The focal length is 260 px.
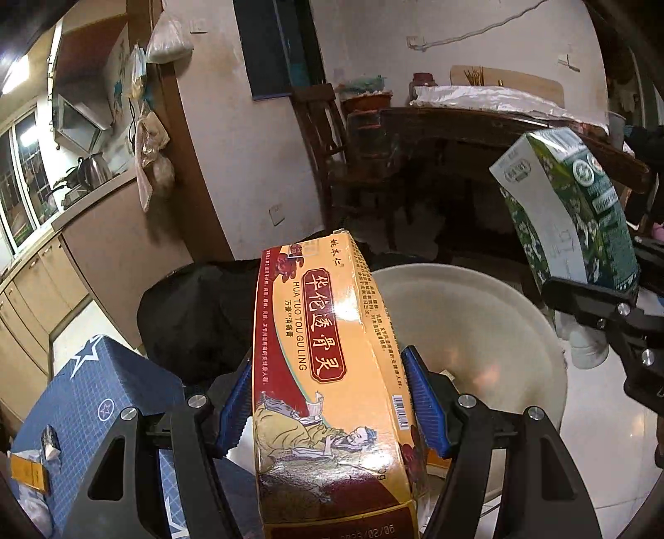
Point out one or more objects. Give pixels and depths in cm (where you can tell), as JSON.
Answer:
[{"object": "black bag", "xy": [199, 315], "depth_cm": 71.8}, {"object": "cream plastic basin", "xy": [498, 332], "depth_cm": 24.2}, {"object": "blue star-patterned table", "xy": [104, 394]}]

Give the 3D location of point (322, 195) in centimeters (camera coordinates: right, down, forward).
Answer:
(-4.9, -49.6, 141.6)

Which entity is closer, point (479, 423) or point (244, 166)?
point (479, 423)

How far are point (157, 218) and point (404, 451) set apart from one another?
3.927ft

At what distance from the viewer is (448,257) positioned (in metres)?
1.01

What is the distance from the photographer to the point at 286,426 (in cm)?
8.2

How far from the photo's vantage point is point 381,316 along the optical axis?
122 mm

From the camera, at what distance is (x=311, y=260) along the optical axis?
140 mm

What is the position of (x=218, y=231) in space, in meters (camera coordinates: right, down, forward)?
(-0.445, -0.195, 0.924)

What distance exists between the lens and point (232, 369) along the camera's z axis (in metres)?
0.78

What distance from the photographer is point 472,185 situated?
0.83m

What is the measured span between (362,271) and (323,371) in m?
0.06

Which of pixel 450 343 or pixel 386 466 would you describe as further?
pixel 450 343

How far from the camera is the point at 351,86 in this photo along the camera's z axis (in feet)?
4.01

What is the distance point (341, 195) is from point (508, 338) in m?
1.35

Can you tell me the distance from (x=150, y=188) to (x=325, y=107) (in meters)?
1.06

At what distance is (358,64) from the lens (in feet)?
3.99

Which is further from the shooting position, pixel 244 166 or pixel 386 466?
pixel 244 166
